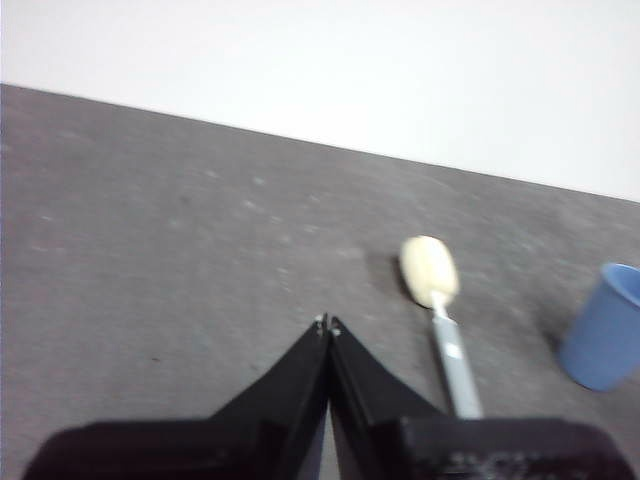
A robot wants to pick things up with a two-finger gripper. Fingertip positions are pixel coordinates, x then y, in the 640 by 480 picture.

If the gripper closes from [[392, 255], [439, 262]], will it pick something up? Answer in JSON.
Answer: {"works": false, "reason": "off_balance"}

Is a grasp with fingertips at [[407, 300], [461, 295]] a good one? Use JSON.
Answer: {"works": true}

